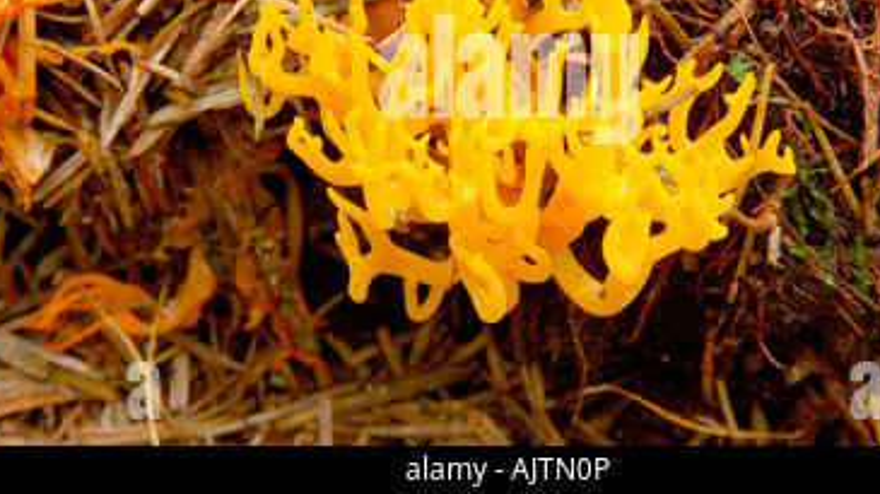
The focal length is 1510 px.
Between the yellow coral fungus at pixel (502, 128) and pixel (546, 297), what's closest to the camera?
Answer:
yellow coral fungus at pixel (502, 128)
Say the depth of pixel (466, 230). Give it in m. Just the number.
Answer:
0.153
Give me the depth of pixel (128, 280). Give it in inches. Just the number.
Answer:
7.9
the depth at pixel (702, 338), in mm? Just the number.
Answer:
188
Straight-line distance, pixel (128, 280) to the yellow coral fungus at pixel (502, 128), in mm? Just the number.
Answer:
74
